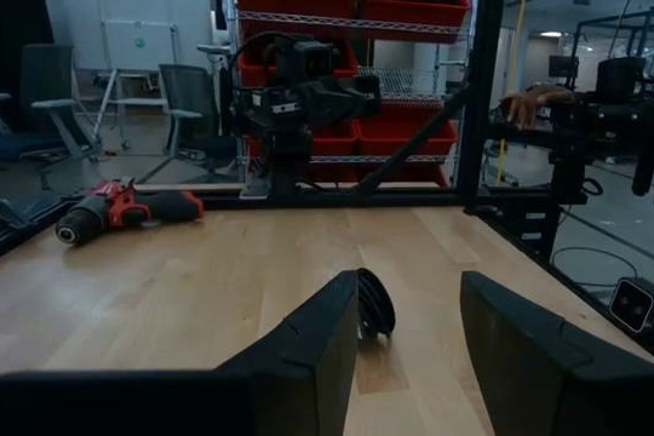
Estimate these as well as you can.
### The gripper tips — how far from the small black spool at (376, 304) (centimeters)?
Around 26.6 cm.

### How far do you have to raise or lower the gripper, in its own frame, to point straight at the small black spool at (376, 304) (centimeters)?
Down: 14.4 cm.

